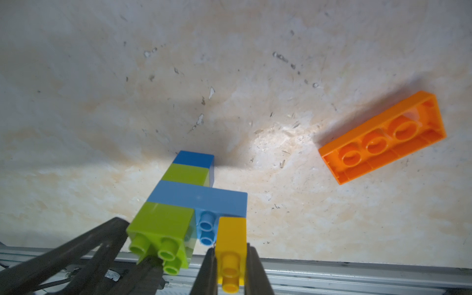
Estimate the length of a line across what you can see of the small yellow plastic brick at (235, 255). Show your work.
Real span ≈ 1.4 cm
Opposite edges: (215, 255), (246, 255)
Apparent span = 246 - 215 = 31 px
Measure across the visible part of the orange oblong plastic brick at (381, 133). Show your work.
Real span ≈ 3.4 cm
Opposite edges: (373, 117), (395, 160)
Apparent span = √((395 - 373)² + (160 - 117)²) = 48 px
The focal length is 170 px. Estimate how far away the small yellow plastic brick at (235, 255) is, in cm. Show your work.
Distance = focal length · real span / apparent span = 170 · 1.4 / 31 = 7.7 cm
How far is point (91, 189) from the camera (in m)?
0.200
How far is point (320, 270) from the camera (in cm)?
22.6
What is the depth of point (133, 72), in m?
0.121
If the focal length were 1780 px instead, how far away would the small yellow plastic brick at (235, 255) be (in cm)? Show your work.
Distance = focal length · real span / apparent span = 1780 · 1.4 / 31 = 80.4 cm
